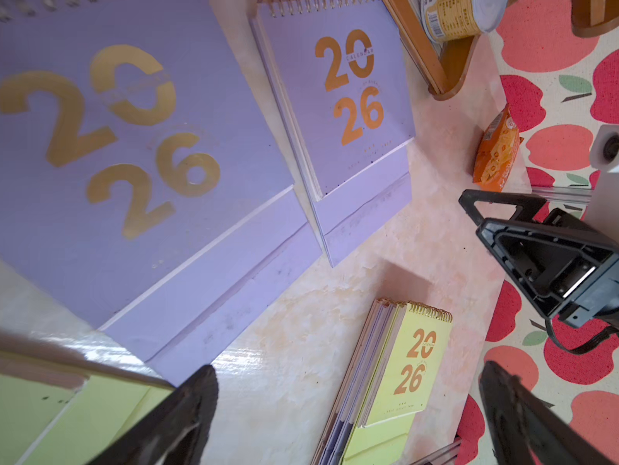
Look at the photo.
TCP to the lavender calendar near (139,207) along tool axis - 0.083 m
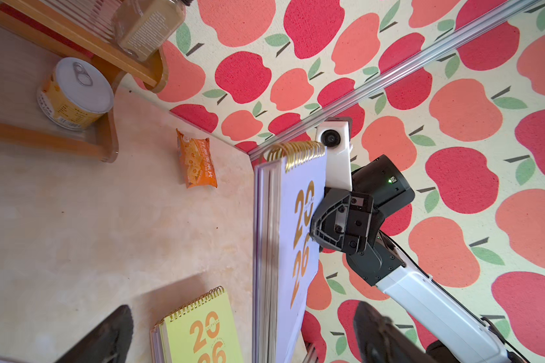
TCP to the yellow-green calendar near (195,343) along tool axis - 0.130 m
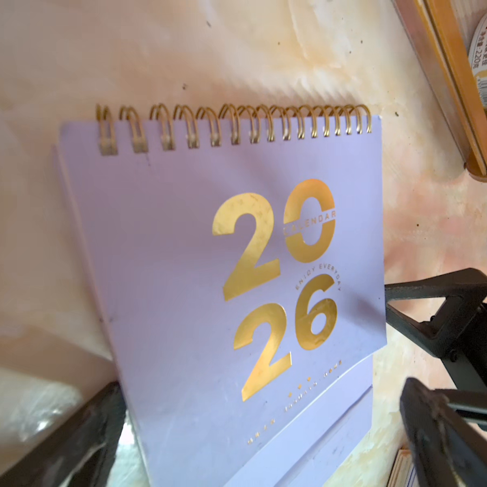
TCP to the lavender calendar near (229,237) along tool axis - 0.034 m
